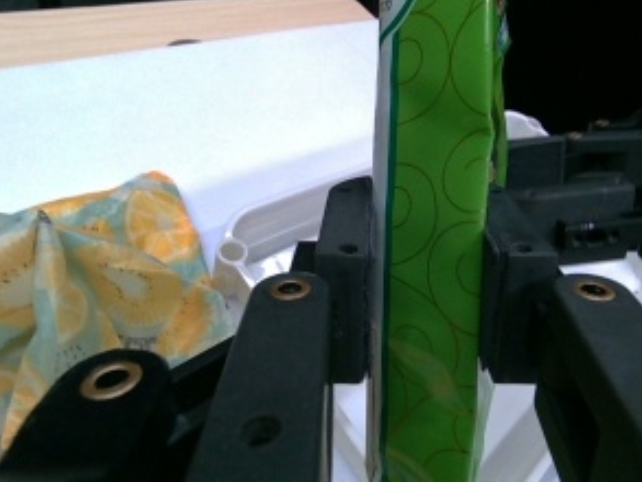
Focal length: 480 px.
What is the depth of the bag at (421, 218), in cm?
8.7
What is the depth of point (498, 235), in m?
0.08
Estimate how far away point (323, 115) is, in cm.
41.0
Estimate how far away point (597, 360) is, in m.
0.06
